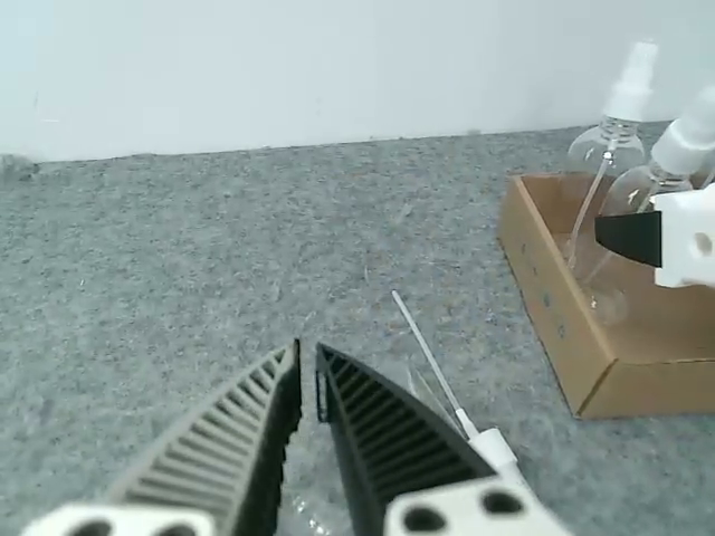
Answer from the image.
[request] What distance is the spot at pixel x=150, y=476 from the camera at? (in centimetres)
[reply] Around 8 cm.
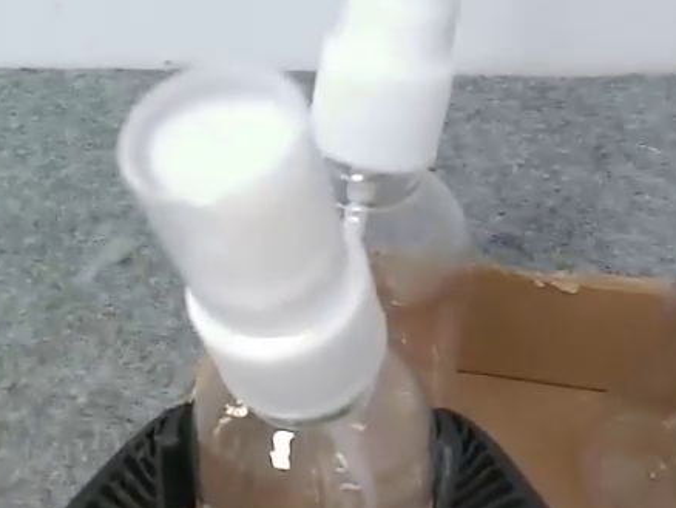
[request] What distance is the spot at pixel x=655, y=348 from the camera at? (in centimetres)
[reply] Around 18 cm.
